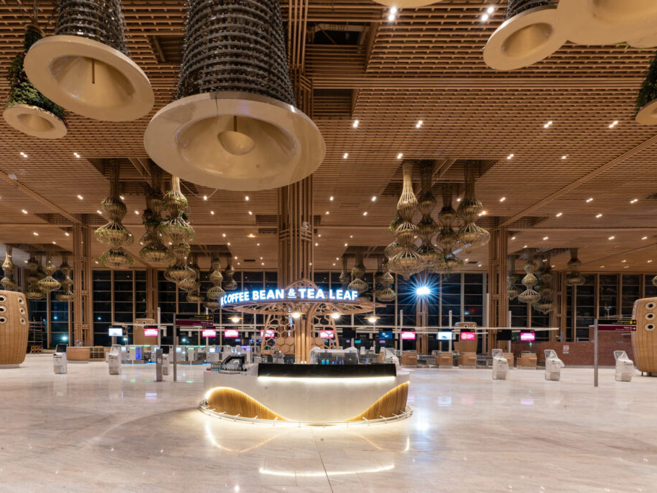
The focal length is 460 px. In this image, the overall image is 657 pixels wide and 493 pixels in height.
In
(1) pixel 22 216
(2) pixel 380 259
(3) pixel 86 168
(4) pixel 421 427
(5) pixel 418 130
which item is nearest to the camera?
(4) pixel 421 427

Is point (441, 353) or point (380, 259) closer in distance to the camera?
point (441, 353)

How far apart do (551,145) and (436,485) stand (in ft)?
35.7

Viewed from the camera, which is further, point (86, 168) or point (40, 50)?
point (86, 168)

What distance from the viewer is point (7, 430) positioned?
6.38m

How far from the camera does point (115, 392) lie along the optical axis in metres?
10.6

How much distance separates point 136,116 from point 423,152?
11.4m

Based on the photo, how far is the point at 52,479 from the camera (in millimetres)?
4360

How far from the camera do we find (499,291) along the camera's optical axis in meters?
19.6

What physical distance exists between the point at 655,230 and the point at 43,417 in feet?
84.5

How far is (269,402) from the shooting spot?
23.5ft

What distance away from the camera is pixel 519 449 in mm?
5648

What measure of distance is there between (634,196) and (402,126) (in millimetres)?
11094

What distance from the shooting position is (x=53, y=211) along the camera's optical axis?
19143 millimetres

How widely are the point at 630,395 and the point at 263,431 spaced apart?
9.01 metres

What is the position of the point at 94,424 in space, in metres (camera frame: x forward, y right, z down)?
(6.84, -3.48, 2.64)

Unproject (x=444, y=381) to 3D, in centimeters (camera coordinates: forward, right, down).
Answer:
(1413, 353, 409)

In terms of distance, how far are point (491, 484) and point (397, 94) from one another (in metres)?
7.77

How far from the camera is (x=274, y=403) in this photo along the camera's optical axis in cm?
716

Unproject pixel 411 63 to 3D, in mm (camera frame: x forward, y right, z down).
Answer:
(8775, 1565, -3454)

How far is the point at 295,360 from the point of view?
908 centimetres

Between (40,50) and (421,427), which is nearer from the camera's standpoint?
(40,50)

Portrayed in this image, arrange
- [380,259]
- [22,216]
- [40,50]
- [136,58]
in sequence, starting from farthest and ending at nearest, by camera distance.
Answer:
[380,259] > [22,216] > [136,58] > [40,50]
